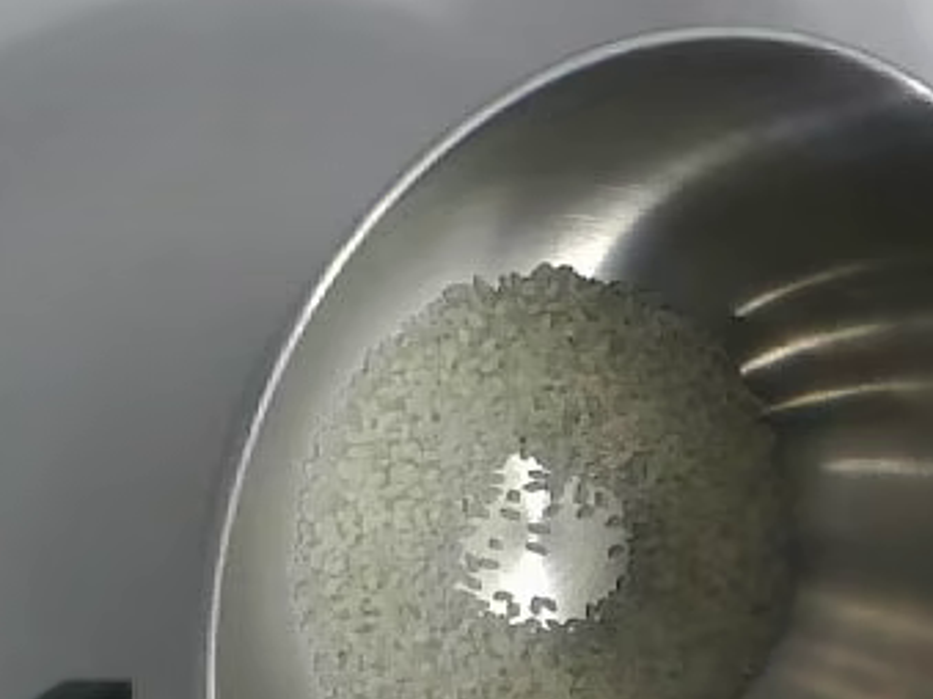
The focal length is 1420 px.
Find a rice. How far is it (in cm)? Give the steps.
Location: (540, 540)
Edges: (331, 410), (750, 679)
Apparent span = sqrt((750 - 331)**2 + (679 - 410)**2) = 498 px
Physical span ~ 12.2 cm
Distance from the camera = focal length * physical span / apparent span = 1420 * 12.2 / 498 = 34.8 cm
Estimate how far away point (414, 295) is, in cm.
32.6
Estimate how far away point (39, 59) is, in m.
0.296
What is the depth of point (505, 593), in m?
0.344
